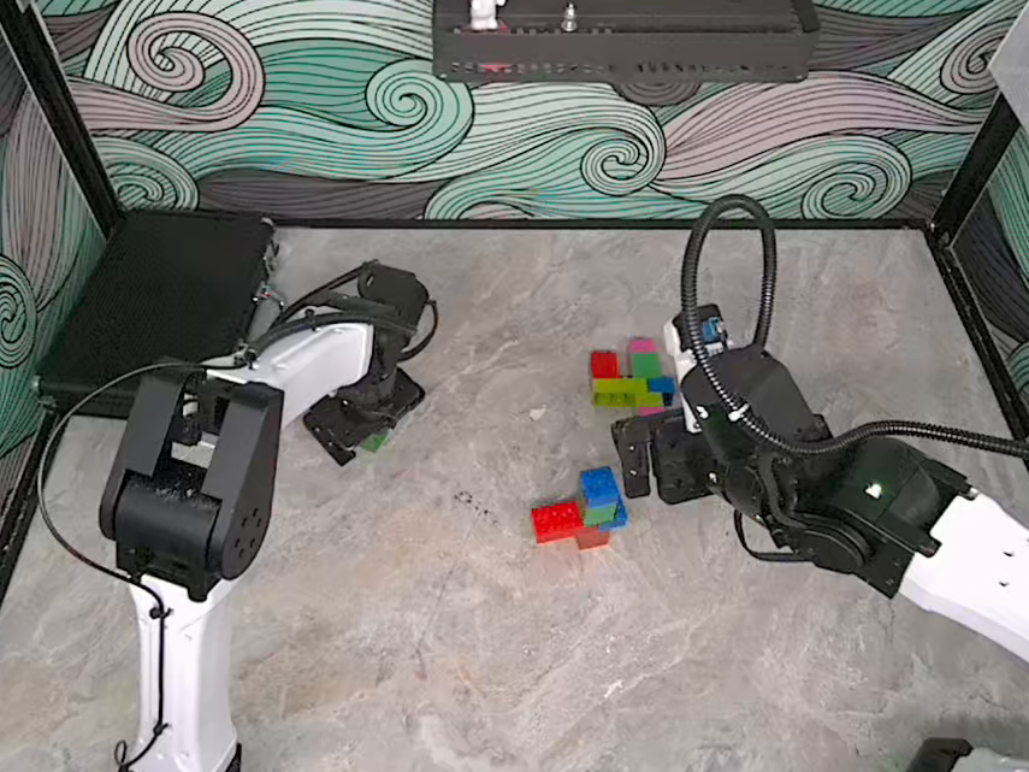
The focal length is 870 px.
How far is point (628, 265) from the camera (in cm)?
119.9
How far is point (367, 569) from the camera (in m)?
0.917
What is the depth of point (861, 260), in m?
1.201
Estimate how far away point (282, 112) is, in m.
1.142
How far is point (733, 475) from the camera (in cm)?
60.4
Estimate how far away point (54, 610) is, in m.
0.888
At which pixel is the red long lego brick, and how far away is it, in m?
(557, 520), 0.886 m
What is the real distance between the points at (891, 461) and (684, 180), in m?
0.745
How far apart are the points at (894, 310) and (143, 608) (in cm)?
96.7
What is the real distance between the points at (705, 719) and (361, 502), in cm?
41.0
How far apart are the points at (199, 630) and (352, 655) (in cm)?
31.3
